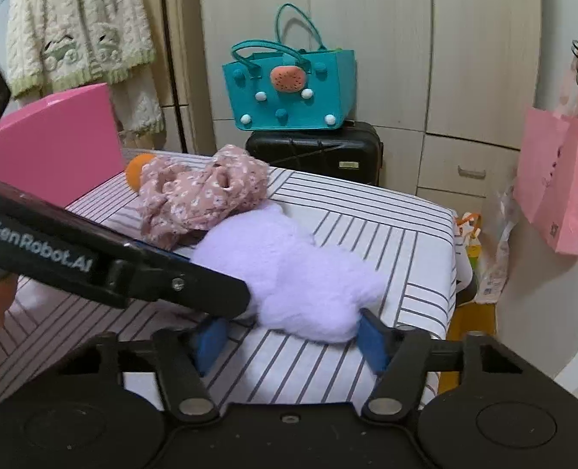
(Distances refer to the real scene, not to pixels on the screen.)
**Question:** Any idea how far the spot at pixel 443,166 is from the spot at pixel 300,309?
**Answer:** 37.5 inches

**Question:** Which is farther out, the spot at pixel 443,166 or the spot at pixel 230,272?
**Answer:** the spot at pixel 443,166

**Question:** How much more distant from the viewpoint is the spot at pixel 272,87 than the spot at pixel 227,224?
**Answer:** 22.4 inches

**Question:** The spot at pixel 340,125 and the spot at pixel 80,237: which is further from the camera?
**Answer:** the spot at pixel 340,125

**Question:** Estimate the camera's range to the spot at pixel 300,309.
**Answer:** 5.7 inches

